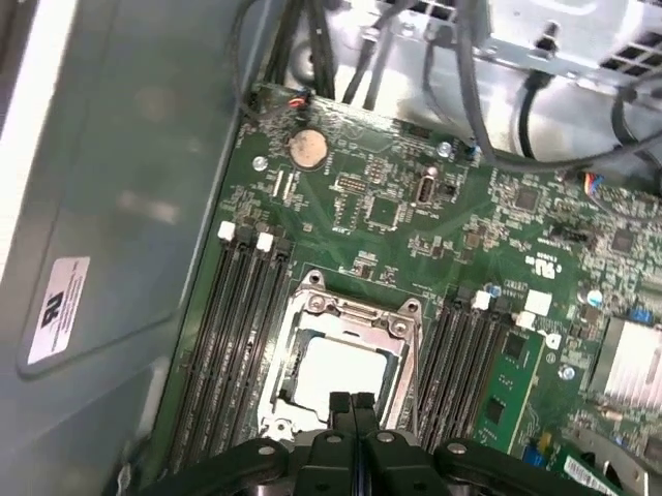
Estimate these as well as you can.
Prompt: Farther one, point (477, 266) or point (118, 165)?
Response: Point (477, 266)

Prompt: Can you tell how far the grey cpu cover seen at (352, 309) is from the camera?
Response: About 22.0 centimeters

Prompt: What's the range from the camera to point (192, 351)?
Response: About 22.3 centimeters

